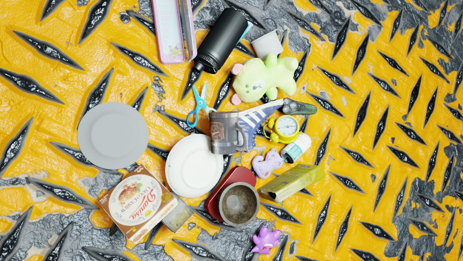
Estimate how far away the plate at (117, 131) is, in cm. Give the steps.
Edges: (77, 134), (149, 134)
Actual span across the line of sight ≈ 18.8 cm
Span in pixels = 149 - 77 = 72 px
Focal length ≈ 330 px
Distance = focal length * actual span / span in pixels = 330 * 18.8 / 72 = 86.2 cm
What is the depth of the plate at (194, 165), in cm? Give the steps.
Edges: (192, 133), (192, 197)
Actual span across the line of sight ≈ 17.7 cm
Span in pixels = 197 - 133 = 64 px
Distance = focal length * actual span / span in pixels = 330 * 17.7 / 64 = 91.3 cm
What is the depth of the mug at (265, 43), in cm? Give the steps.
Edges: (252, 47), (281, 33)
Actual span across the line of sight ≈ 9.9 cm
Span in pixels = sqrt((281 - 252)^2 + (47 - 33)^2) = 32 px
Distance = focal length * actual span / span in pixels = 330 * 9.9 / 32 = 102.1 cm
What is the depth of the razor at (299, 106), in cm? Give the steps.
Edges: (283, 104), (316, 112)
Actual span across the line of sight ≈ 10.9 cm
Span in pixels = sqrt((316 - 283)^2 + (112 - 104)^2) = 34 px
Distance = focal length * actual span / span in pixels = 330 * 10.9 / 34 = 105.8 cm
